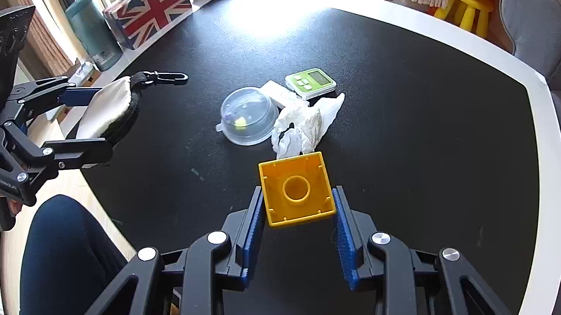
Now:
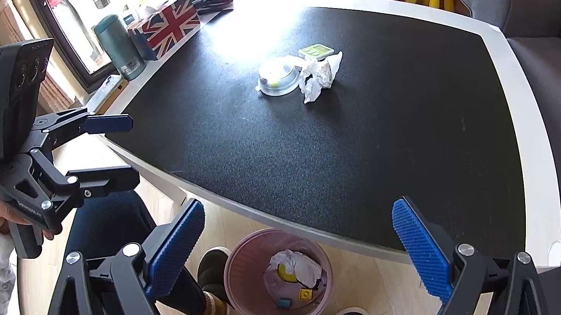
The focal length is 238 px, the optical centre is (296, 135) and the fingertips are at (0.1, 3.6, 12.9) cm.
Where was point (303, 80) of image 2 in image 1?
[278, 133]
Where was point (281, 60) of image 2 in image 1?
[258, 90]
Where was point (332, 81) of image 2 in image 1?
[320, 138]
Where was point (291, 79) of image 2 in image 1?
[265, 124]
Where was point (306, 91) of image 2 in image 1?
[279, 150]
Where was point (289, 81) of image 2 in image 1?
[261, 126]
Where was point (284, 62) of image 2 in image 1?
[263, 93]
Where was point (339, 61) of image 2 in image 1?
[337, 107]
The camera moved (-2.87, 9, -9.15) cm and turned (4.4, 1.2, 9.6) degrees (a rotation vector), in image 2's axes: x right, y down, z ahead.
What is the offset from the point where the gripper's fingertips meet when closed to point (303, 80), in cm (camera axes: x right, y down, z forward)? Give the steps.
Match in image 1: (278, 133)
Lens distortion: small
Without the rotation = (278, 133) rotated by (-4.4, -1.2, -9.6) degrees = (274, 155)
Parallax in y = 155 - 80 = 75 px
Pixels from centre = 155 - 135 = 20 px
Depth = (focal length · move down - pixels from centre · move ahead) / parallax = (238 · 9 - 20 · (-9.15)) / 75 = (2142 - (-183)) / 75 = 2325 / 75 = 31.0 cm
Right of the camera ≈ 0.9 cm
Down from the camera ≈ -7.3 cm
From the fingertips = (right, down, depth) - fingertips = (0.9, -7.3, 31.0) - (0.1, 3.6, 12.9) = (0.8, -10.9, 18.1) cm
Between the fingers? no
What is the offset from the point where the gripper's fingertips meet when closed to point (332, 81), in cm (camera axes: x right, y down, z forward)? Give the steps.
Match in image 1: (320, 138)
Lens distortion: small
Without the rotation = (320, 138) rotated by (-4.4, -1.2, -9.6) degrees = (317, 153)
Parallax in y = 153 - 81 = 72 px
Pixels from centre = 153 - 135 = 18 px
Depth = (focal length · move down - pixels from centre · move ahead) / parallax = (238 · 9 - 18 · (-9.15)) / 72 = (2142 - (-164.7)) / 72 = 2306.7 / 72 = 32.0 cm
Right of the camera ≈ 5.0 cm
Down from the camera ≈ -7.5 cm
From the fingertips = (right, down, depth) - fingertips = (5.0, -7.5, 32.0) - (0.1, 3.6, 12.9) = (4.9, -11.1, 19.1) cm
Between the fingers? no
